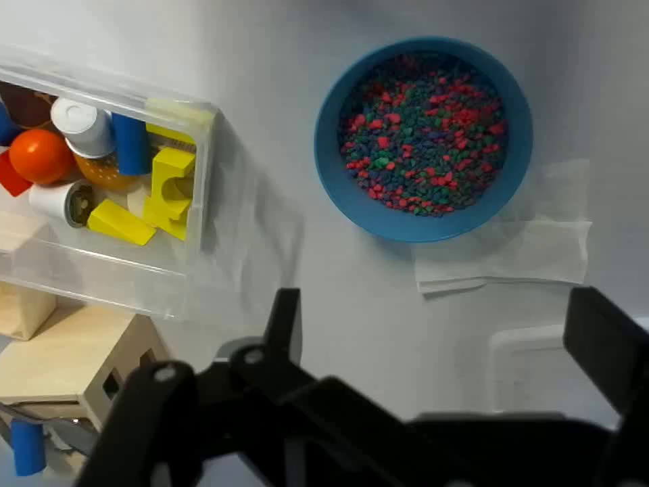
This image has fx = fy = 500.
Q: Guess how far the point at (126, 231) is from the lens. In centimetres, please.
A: 52.2
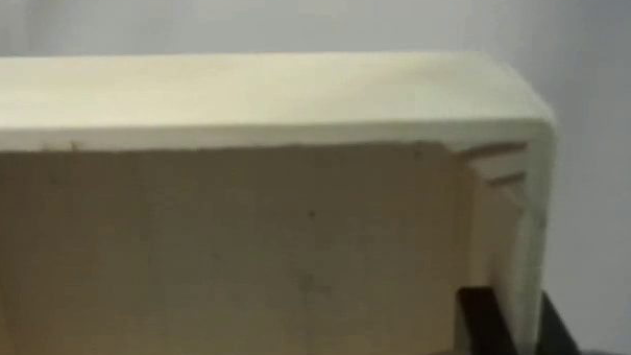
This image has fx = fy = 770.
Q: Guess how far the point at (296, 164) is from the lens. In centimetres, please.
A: 19.1
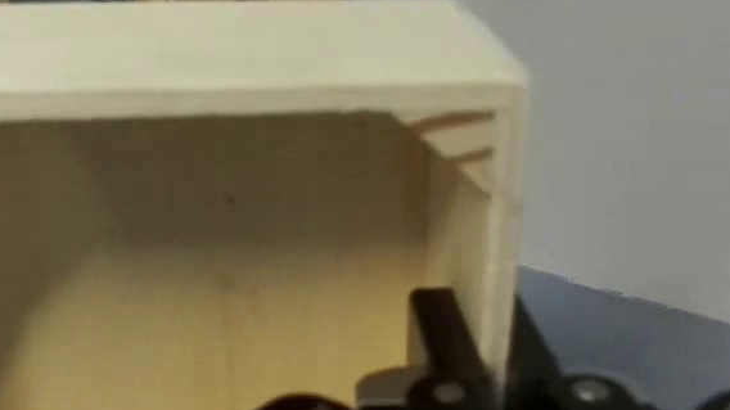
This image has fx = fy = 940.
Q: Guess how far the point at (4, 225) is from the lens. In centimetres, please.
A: 19.8
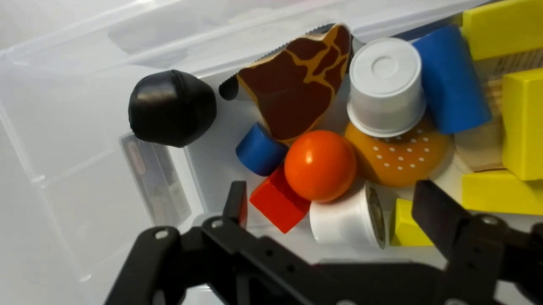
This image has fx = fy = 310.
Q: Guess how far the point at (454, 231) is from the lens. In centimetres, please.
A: 12.5
